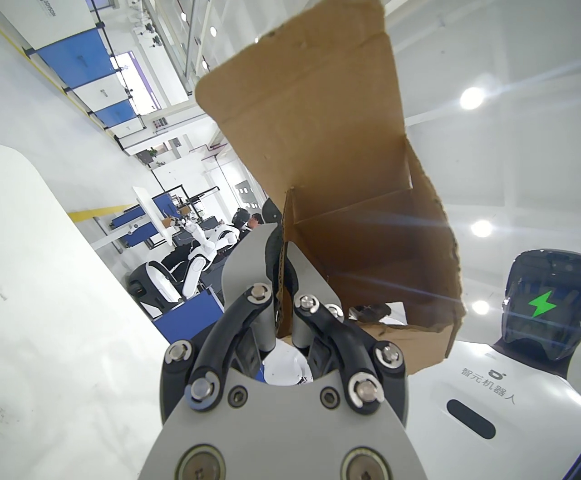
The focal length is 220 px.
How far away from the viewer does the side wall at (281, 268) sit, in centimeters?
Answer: 11.4 cm
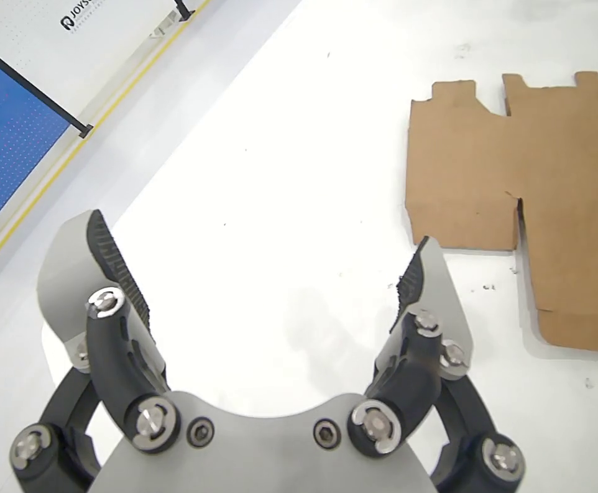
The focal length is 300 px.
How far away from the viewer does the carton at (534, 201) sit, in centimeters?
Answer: 22.3 cm
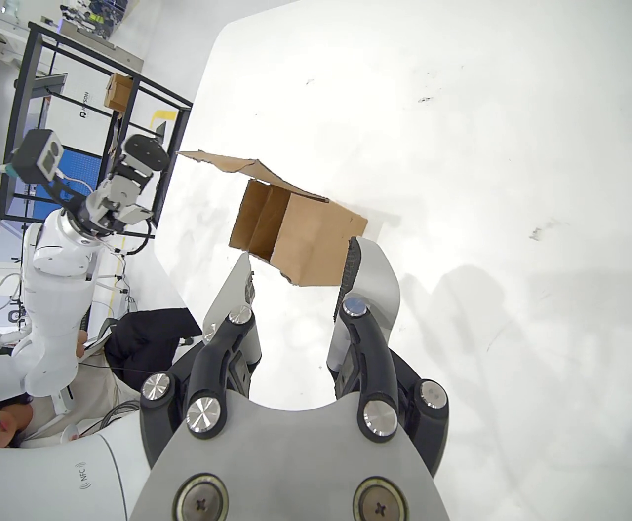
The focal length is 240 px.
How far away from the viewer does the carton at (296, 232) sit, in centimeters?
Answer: 21.1 cm
